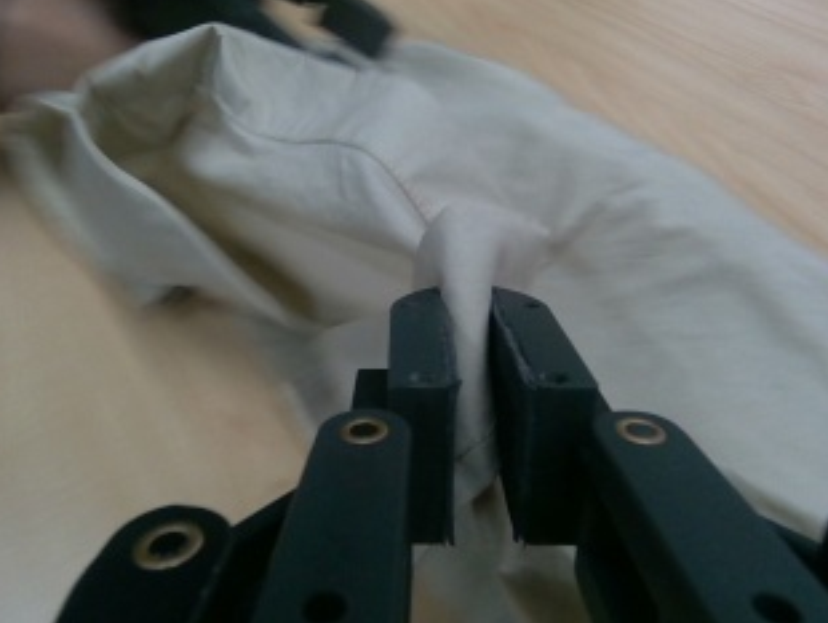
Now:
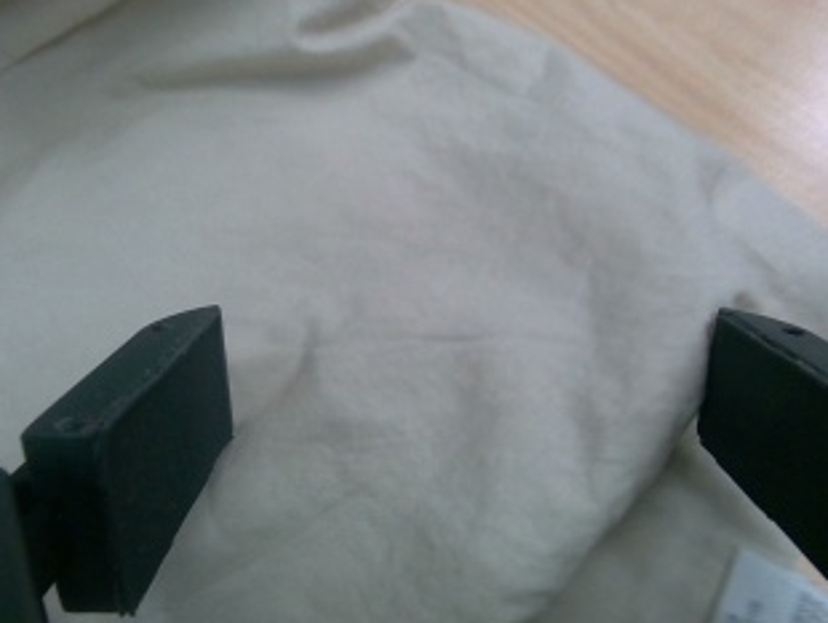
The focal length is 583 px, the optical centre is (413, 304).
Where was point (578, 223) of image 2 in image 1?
[702, 293]
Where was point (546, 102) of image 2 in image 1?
[685, 219]
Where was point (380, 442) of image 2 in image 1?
hidden
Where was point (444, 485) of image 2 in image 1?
hidden
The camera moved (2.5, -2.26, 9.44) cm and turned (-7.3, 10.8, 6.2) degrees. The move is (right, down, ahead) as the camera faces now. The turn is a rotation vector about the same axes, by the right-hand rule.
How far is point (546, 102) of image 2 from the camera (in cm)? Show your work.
In image 1: (685, 219)
Lens distortion: small
Without the rotation = (685, 219) rotated by (7.3, -10.8, -6.2) degrees = (552, 127)
Shift in y = 127 − 102 = 25 px
Pixels from centre = 127 − 304 = -177 px
Depth = (focal length × move down − pixels from centre × move ahead) / shift = (583 × (-2.26) − (-177) × 9.44) / 25 = (-1317.58 − (-1670.88)) / 25 = 353.3 / 25 = 14.1 cm
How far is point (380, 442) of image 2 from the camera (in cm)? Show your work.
In image 1: hidden, so can't triangulate
Depth by eye ≈ 9.3 cm
